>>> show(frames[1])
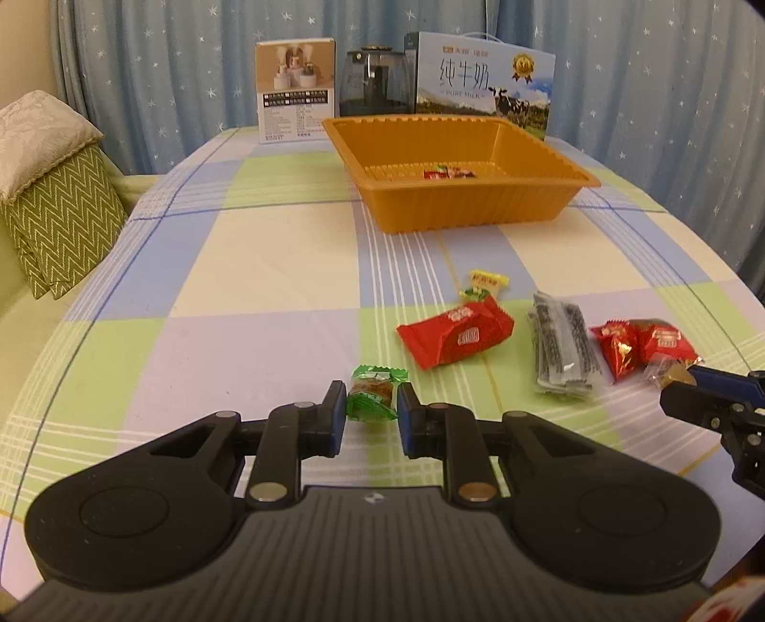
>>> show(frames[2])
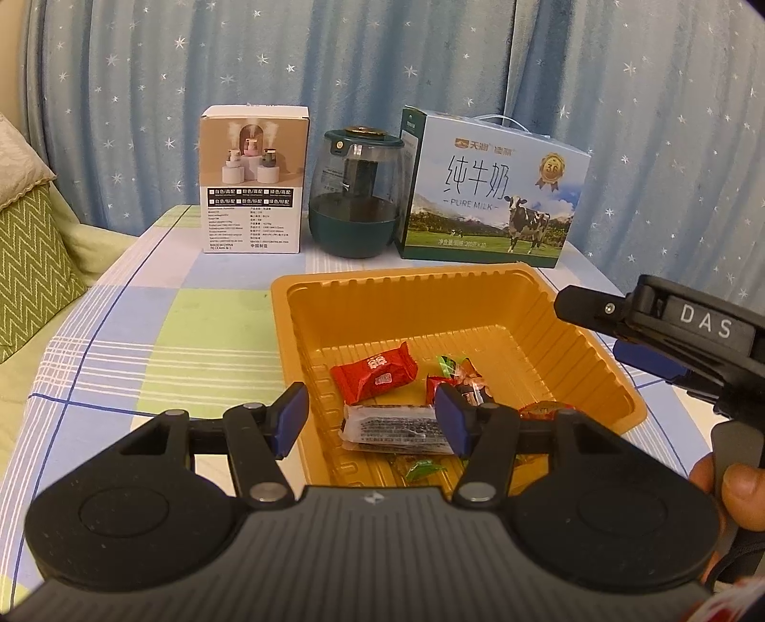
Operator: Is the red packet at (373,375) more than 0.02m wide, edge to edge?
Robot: yes
